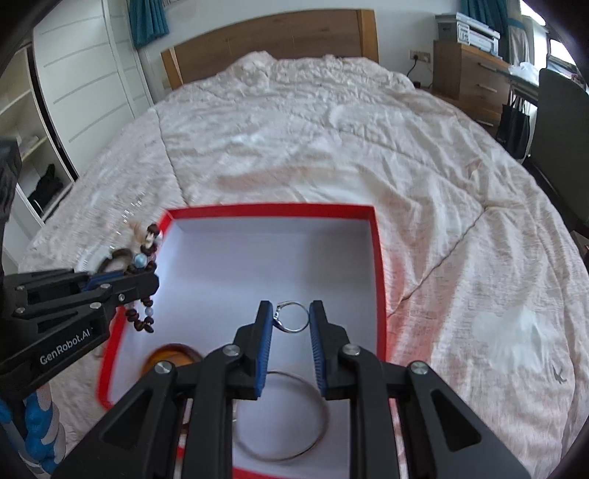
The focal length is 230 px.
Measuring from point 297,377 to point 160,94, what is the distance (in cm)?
219.6

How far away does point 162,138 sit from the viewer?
21.26 inches

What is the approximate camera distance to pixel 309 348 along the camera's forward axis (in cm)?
15.2

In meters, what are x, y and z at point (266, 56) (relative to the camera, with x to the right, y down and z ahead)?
(-0.145, -1.111, 0.952)

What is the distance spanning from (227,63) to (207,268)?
167.9 centimetres

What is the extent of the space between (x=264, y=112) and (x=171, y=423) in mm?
606

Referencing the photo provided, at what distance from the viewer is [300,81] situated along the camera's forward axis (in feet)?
2.43

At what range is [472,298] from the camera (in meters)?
0.14

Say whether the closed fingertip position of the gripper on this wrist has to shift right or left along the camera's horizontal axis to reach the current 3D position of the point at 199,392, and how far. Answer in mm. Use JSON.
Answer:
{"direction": "left", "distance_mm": 27}

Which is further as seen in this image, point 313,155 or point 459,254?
point 313,155

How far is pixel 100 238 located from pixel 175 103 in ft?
3.33

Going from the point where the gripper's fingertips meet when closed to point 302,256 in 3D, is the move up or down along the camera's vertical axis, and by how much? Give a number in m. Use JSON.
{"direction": "up", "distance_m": 0.029}

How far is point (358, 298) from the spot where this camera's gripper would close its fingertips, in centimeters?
6.4

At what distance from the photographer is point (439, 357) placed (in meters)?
0.12

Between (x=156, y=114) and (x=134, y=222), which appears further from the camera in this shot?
(x=156, y=114)

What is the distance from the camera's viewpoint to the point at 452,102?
2.995ft

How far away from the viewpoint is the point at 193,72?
3.941 ft

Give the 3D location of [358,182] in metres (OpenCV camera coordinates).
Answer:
(0.077, -0.077, 0.247)

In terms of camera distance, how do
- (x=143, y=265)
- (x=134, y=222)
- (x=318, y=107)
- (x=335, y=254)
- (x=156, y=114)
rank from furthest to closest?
(x=156, y=114)
(x=318, y=107)
(x=134, y=222)
(x=335, y=254)
(x=143, y=265)

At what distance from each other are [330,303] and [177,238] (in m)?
0.17

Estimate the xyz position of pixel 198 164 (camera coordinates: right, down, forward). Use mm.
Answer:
(-160, -145, 351)

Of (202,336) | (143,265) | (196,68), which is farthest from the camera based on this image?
(196,68)

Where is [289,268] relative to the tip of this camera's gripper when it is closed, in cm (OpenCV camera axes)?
(-0.2, -1.9, 6.6)

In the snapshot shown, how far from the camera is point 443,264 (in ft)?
0.55

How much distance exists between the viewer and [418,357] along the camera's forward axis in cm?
12.6

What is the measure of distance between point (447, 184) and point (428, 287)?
15.2 centimetres

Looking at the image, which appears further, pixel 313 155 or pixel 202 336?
pixel 313 155
